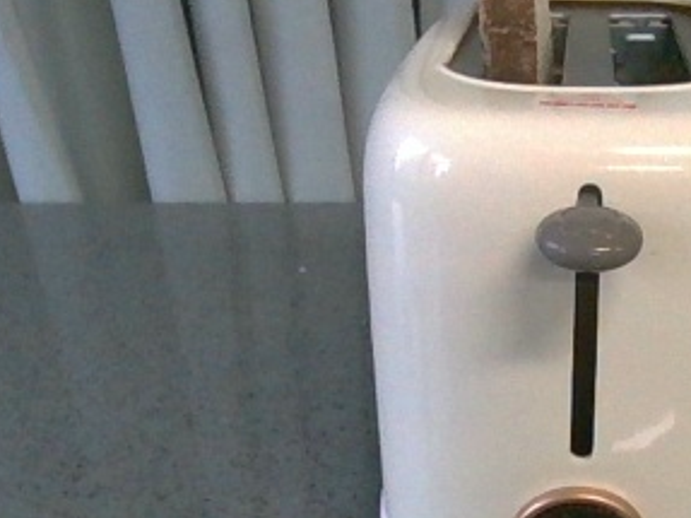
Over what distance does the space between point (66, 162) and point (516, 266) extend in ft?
1.70

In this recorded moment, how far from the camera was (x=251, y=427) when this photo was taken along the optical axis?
0.41 meters

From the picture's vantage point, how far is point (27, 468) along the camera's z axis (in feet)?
1.31

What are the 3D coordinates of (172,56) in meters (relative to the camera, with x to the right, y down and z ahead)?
(-0.104, -0.123, 0.637)

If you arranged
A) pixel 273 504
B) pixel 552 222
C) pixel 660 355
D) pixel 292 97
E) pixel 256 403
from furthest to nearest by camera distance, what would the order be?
pixel 292 97
pixel 256 403
pixel 273 504
pixel 660 355
pixel 552 222

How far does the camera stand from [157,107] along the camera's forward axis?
65.6 centimetres

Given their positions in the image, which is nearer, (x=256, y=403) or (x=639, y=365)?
(x=639, y=365)

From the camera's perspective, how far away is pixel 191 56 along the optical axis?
2.100 feet

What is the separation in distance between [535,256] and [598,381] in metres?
0.04

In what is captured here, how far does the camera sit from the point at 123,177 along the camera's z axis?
70.6 centimetres

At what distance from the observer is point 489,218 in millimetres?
231

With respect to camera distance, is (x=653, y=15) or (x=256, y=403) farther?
(x=256, y=403)

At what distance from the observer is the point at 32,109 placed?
2.214ft

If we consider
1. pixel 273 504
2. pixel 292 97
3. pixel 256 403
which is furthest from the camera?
pixel 292 97

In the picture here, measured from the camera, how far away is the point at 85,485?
0.38 m

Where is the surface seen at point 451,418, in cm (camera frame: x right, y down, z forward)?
(2.8, 4.2, 25.5)

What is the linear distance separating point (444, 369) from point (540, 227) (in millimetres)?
58

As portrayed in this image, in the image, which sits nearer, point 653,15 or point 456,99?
point 456,99

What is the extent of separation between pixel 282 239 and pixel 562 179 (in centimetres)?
39.0

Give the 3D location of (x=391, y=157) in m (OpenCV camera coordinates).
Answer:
(0.012, -0.025, 0.246)

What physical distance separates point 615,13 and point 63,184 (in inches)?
16.80

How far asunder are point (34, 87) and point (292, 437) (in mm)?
367

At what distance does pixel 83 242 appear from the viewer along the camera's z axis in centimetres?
62.1
